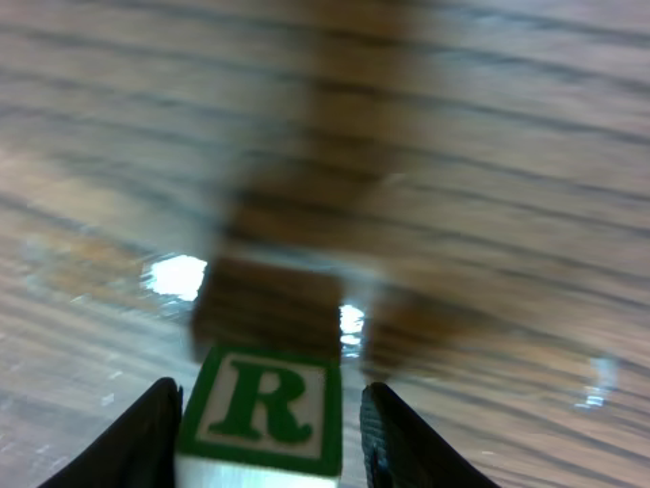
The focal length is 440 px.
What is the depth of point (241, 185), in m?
0.082
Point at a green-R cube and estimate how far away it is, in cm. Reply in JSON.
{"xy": [262, 422], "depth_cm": 8.0}
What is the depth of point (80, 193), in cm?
8.7
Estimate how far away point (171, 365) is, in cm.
10.6
